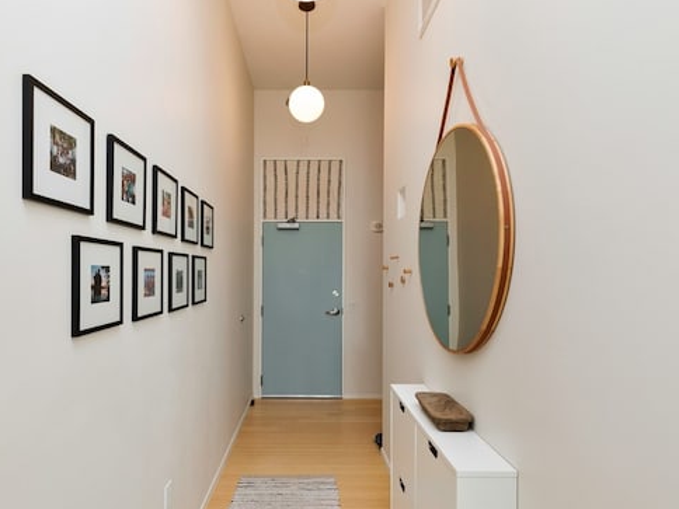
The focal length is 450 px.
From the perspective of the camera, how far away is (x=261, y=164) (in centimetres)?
486

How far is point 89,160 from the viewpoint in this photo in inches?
45.1

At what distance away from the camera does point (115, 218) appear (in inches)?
51.3

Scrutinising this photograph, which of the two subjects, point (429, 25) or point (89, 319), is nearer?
point (89, 319)

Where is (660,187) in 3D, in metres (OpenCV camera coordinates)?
(0.54, -0.11, 0.82)

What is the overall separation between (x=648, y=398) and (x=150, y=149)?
5.29ft

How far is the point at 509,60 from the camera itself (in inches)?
54.9

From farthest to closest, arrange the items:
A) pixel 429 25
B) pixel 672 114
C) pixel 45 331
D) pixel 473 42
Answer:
pixel 429 25 → pixel 473 42 → pixel 45 331 → pixel 672 114

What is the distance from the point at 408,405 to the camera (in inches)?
75.5

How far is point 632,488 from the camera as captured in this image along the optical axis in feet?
2.88

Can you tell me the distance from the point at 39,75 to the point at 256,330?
403 centimetres

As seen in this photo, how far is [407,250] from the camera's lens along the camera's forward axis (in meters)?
2.64

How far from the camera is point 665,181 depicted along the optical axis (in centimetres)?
81

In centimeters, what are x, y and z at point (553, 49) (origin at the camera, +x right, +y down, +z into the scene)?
(51, -49, 117)

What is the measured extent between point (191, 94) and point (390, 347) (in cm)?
203

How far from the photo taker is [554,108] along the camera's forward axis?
1.15 meters

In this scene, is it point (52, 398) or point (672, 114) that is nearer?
point (672, 114)

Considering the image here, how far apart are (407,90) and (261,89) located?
2.65m

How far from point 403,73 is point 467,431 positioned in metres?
2.08

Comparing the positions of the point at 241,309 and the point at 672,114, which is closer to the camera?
the point at 672,114

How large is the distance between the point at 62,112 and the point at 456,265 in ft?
4.50

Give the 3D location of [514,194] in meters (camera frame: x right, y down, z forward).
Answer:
(0.50, -0.17, 1.36)

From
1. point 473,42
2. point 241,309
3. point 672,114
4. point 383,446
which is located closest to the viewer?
point 672,114
